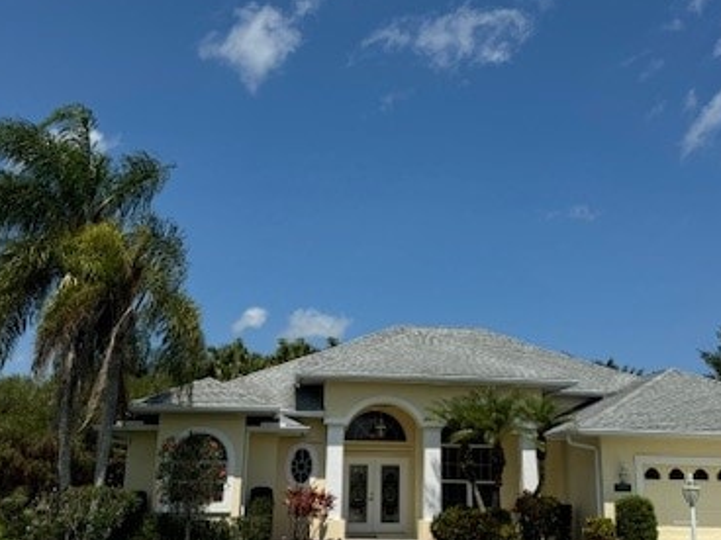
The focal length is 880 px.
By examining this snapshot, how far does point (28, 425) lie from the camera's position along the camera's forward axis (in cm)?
3102

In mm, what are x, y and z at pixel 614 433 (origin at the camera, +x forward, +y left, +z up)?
(19659, -5703, -3678)

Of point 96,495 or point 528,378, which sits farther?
point 528,378

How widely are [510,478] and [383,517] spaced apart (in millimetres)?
3743

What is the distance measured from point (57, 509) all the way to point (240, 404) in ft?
15.9

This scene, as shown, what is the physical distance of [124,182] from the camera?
20.6 meters

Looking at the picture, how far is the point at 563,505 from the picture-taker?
68.3ft

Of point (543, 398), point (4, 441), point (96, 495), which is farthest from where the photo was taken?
point (4, 441)

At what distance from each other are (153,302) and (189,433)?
366 centimetres

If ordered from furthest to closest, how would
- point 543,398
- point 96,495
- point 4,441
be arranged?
point 4,441, point 543,398, point 96,495

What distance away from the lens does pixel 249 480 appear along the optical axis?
2221 cm

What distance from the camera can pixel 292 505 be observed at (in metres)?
21.4

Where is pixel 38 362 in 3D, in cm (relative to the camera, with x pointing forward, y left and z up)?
(1882, 682, -197)

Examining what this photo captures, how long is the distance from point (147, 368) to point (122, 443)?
581 cm

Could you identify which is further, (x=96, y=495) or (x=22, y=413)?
(x=22, y=413)

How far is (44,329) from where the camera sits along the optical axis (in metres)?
18.4

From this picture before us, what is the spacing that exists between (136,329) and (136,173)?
12.0 feet

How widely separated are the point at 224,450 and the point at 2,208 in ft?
25.2

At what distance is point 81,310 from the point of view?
60.5ft

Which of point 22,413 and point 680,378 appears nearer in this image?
point 680,378

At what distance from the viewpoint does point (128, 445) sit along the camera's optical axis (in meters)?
23.1

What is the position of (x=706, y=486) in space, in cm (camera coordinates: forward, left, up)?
(2047, -810, -508)

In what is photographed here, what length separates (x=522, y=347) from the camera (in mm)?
27440
